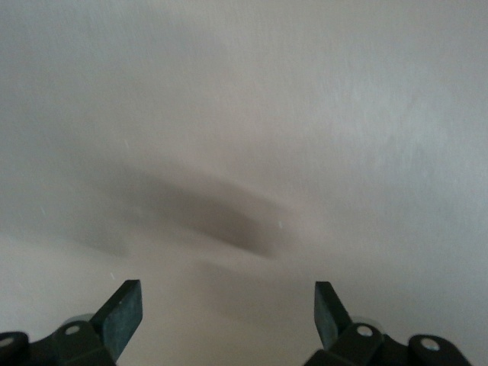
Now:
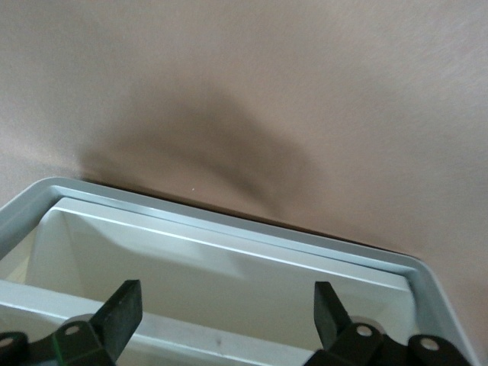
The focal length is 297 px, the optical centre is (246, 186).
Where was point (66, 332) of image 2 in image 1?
on the gripper
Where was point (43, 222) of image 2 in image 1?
out of view
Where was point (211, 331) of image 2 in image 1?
out of view
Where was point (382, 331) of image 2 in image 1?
on the gripper
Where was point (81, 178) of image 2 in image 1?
out of view
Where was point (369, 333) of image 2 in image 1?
on the gripper
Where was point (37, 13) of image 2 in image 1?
out of view
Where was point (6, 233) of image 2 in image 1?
out of view
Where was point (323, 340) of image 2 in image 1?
on the gripper
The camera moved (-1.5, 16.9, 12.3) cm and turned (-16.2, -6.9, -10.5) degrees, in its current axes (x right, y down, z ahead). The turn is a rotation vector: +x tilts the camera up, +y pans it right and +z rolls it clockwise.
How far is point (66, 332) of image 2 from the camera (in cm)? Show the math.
Same point in image 1: it moves with the camera, so can't triangulate
Depth by eye ≈ 10.3 cm
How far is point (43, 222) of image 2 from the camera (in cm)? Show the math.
Same point in image 1: out of view, so can't triangulate
Depth by eye ≈ 19.3 cm
